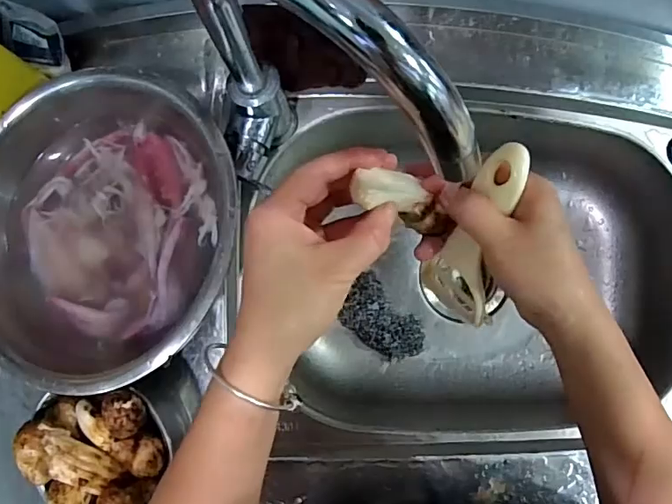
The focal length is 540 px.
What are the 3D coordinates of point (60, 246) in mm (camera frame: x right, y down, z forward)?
(-253, -16, 454)

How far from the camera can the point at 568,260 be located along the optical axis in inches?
11.24

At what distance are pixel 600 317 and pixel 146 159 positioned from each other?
38.3 cm

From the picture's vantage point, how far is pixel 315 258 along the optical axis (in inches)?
11.22

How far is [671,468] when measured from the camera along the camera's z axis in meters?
0.251

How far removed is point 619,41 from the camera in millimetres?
495

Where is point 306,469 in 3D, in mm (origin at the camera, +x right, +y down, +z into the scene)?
(-30, 199, 472)

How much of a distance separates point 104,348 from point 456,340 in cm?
40.5

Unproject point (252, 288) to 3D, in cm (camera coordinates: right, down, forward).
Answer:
(-4.4, 1.8, 28.6)

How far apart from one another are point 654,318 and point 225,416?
0.557 meters

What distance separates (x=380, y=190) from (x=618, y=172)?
43.1 cm

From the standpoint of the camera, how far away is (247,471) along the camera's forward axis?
28.7 cm

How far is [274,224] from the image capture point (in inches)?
11.16

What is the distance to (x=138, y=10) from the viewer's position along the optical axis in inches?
18.97

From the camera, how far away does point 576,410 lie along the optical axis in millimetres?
297

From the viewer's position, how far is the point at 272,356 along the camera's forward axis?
0.281m
